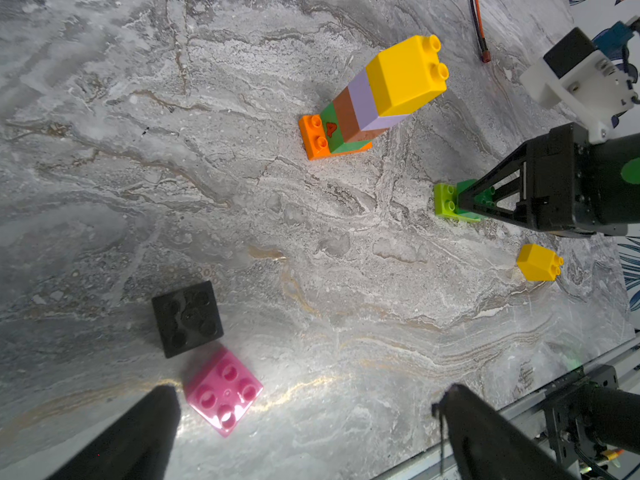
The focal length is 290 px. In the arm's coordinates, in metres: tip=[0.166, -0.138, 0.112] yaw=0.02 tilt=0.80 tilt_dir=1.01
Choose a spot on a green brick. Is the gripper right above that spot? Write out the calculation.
Green brick: at (333, 133)
Going straight down, the gripper lands at: (232, 349)
Gap right in the picture ≈ 0.065 m
Gap up in the picture ≈ 0.147 m
Picture right, in the arm's axes = (cos(yaw), sin(yaw)) = (cos(0.02), sin(0.02)) = (1.000, 0.020)
Picture up, in the arm's axes = (-sin(yaw), cos(yaw)) = (-0.020, 1.000)
Move = gap right × picture right + gap up × picture up = 0.065 × (1.000, 0.020) + 0.147 × (-0.020, 1.000) = (0.062, 0.148) m
Goal = tip + move = (0.166, -0.138) + (0.062, 0.148) = (0.228, 0.010) m
Length of the move = √(0.062² + 0.148²) = 0.160 m
Lined up (within 0.02 m)? 0.160 ≥ 0.02, so no
